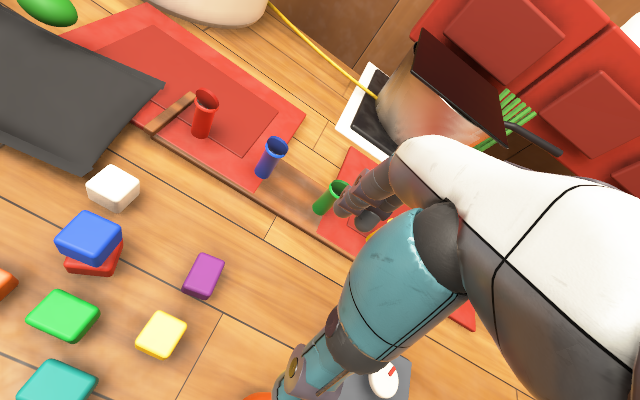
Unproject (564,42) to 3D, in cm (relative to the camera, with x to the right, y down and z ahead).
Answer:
(62.2, -40.1, 73.7)

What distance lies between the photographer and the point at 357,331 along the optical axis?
10.8 cm

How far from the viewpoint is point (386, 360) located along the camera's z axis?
110 mm

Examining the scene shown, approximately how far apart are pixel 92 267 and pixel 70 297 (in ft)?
0.109

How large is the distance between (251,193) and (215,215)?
2.64 inches

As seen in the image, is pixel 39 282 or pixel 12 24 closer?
pixel 39 282

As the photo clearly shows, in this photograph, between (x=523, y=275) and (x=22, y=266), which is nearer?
(x=523, y=275)

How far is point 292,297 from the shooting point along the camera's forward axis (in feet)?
1.423

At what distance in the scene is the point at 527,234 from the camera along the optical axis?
0.069 m

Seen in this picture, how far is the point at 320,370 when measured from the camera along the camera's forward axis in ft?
0.427

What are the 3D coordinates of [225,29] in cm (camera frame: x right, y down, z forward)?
(-21.7, -39.2, 66.7)

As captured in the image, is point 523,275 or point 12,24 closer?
point 523,275

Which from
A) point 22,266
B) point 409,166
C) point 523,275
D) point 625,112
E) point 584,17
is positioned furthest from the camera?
point 625,112

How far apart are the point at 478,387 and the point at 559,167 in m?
1.170

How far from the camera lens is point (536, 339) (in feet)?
0.201

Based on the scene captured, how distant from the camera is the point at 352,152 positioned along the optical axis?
650mm

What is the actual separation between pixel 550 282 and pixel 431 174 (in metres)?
0.056

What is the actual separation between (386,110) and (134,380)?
698 mm

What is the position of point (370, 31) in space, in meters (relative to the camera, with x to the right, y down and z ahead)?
(0.195, -0.651, 1.119)

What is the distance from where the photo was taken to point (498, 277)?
6.9cm

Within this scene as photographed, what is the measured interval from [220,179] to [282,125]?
188 mm

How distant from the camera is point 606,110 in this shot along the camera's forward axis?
2.554 feet

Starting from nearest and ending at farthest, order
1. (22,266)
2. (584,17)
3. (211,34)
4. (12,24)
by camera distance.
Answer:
(22,266) < (12,24) < (211,34) < (584,17)
